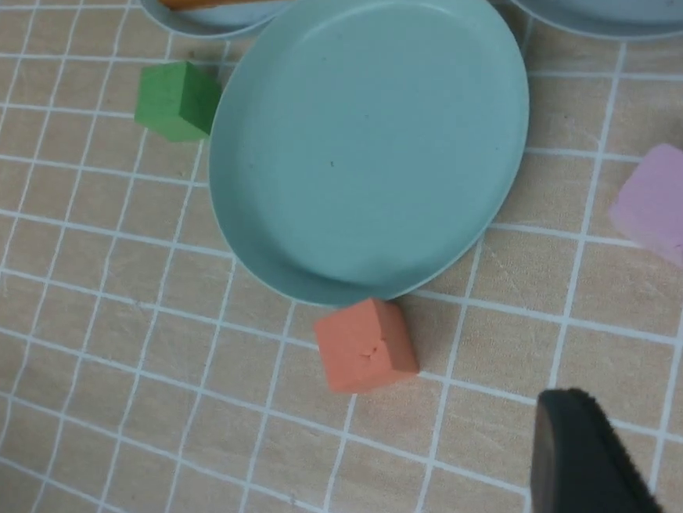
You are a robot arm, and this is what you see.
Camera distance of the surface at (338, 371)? From where the picture was taken, the surface at (338, 371) is about 341 mm away.
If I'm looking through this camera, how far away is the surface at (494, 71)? The picture puts the surface at (494, 71) at a depth of 367 mm.
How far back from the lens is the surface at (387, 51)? The distance from the camera to the surface at (387, 51) comes out to 406 mm.
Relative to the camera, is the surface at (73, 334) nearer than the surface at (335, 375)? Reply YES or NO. NO
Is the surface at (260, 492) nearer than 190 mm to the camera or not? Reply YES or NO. NO
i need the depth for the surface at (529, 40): In this image, the depth of the surface at (529, 40) is roughly 370 mm.
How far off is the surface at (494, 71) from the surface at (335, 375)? The Euclidean distance from the surface at (335, 375) to the surface at (494, 71) measures 175 mm.
